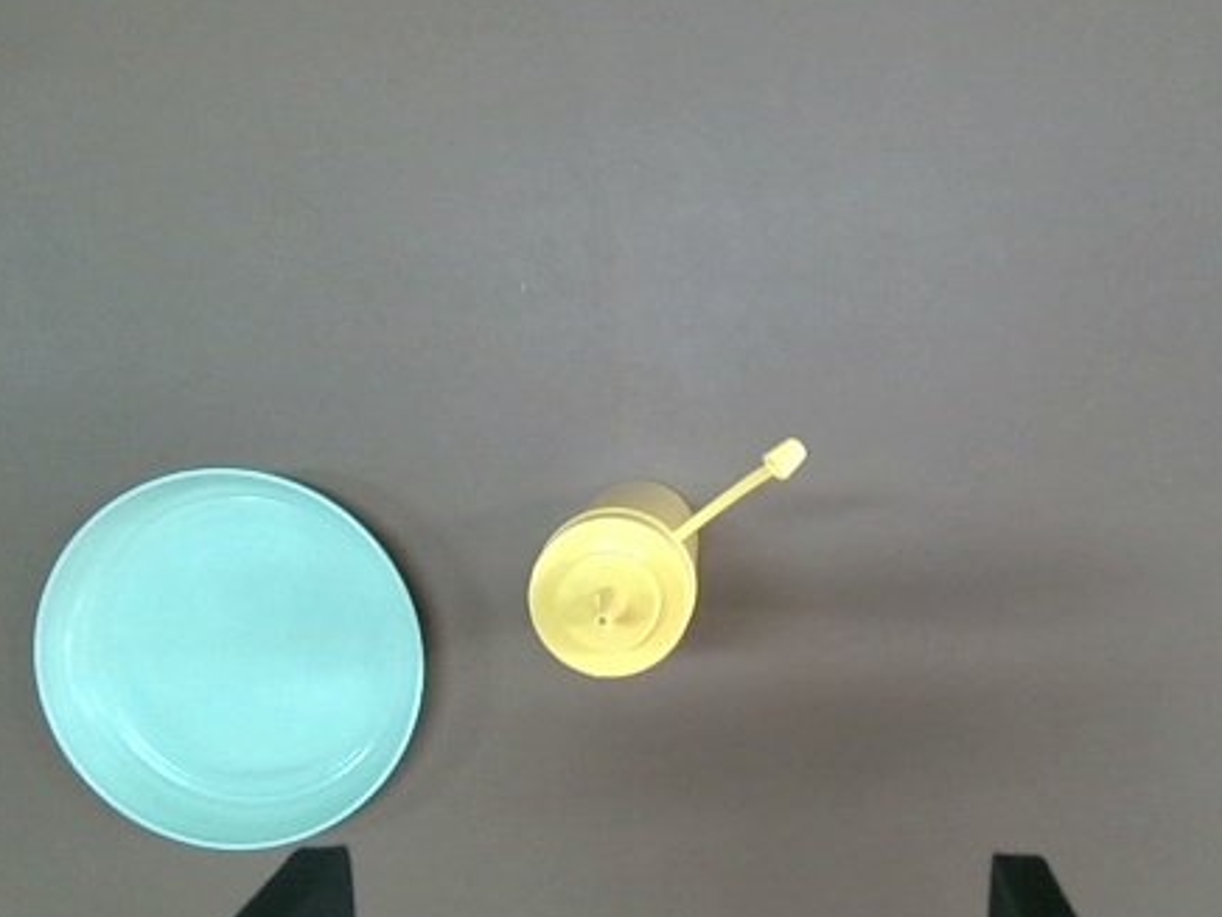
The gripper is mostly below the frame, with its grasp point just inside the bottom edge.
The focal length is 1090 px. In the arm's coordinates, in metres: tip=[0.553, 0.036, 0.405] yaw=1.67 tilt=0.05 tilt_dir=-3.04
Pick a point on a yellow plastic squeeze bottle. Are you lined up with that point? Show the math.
Yellow plastic squeeze bottle: at (612, 593)
Going straight down, the gripper lands at: (725, 552)
Offset right in the picture ≈ -0.039 m
Offset up in the picture ≈ 0.006 m, ignoring height (the point only appears below the landing spot because of the viewpoint)
Picture right, in the arm's axes = (cos(yaw), sin(yaw)) = (cos(1.67), sin(1.67)) = (-0.099, 0.995)
Picture up, in the arm's axes = (-sin(yaw), cos(yaw)) = (-0.995, -0.099)
Move = offset right × picture right + offset up × picture up = -0.039 × (-0.099, 0.995) + 0.006 × (-0.995, -0.099) = (-0.002, -0.039) m
Target = tip + move = (0.553, 0.036) + (-0.002, -0.039) = (0.551, -0.003) m
Length of the move = √((-0.002)² + (-0.039)²) = 0.039 m
Lined up (within 0.02 m)? 0.039 ≥ 0.02, so no
